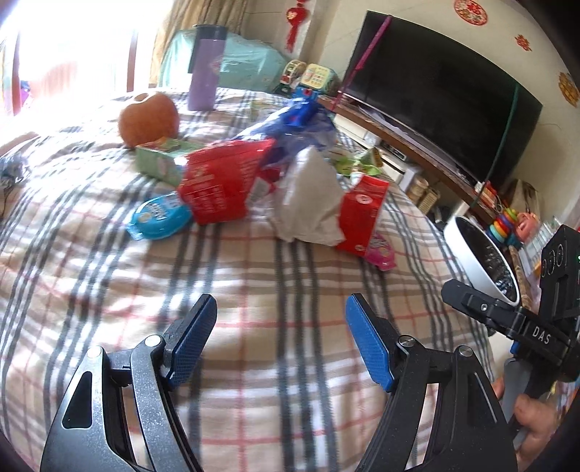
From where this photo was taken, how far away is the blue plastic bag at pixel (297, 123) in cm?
The camera is 16.7 cm from the blue plastic bag at pixel (297, 123).
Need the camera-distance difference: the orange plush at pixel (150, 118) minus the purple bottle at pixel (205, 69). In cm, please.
-10.3 cm.
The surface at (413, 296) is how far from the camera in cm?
Depth: 19.0 cm.
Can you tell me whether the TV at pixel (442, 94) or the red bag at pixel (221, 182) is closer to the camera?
It's the red bag.
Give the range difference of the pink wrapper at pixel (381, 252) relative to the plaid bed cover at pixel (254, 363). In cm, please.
by 7.2 cm
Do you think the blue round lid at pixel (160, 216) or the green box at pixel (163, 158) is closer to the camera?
The blue round lid.
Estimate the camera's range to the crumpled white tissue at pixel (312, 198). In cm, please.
Somewhere near 17.5 cm.
